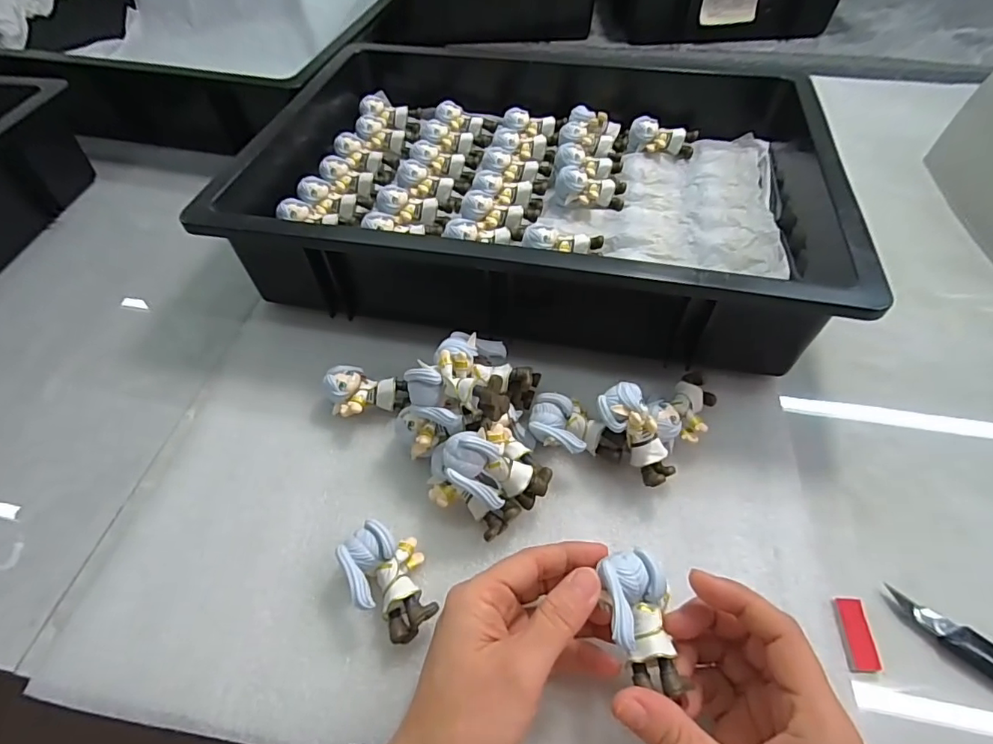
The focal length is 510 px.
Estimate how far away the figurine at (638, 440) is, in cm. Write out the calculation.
Opposite edges: (612, 386), (663, 483)
Physical size ≈ 6.5 cm
Size in pixels = √((663 - 612)² + (483 - 386)²) = 110 px
Depth = focal length · physical size / size in pixels = 510 · 6.5 / 110 = 30.1 cm
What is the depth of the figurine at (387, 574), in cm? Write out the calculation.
Opposite edges: (351, 536), (431, 618)
Physical size ≈ 6.2 cm
Size in pixels = √((431 - 351)² + (618 - 536)²) = 115 px
Depth = focal length · physical size / size in pixels = 510 · 6.2 / 115 = 27.5 cm
